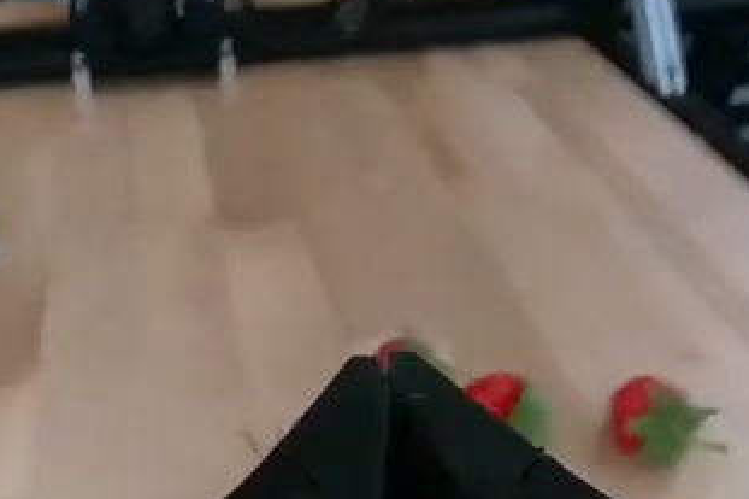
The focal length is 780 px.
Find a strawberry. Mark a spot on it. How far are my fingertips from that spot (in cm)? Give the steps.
Where the fingertips would meet: at (380, 388), depth ≈ 11.0 cm
Strawberry: at (656, 423), depth ≈ 30.2 cm
Ahead = object depth − fingertip depth = 30.2 − 11.0 = 19.2 cm
Right of the fingertips ≈ 12.5 cm
Down from the fingertips ≈ 4.7 cm
Straight-line distance = √(ahead² + right² + down²) = √(19.2² + 12.5² + 4.7²) = 23.4 cm
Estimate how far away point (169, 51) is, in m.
0.579
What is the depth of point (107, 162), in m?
0.492
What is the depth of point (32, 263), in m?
0.413
